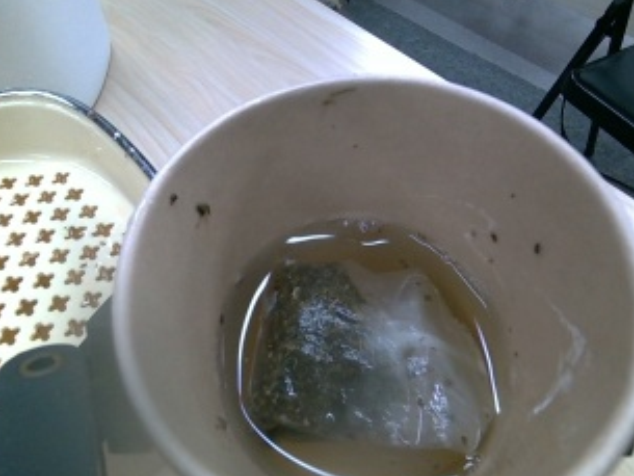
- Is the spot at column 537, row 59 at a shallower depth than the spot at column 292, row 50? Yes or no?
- no
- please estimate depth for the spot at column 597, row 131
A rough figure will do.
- 4 feet
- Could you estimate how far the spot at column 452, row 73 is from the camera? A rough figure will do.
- 5 feet
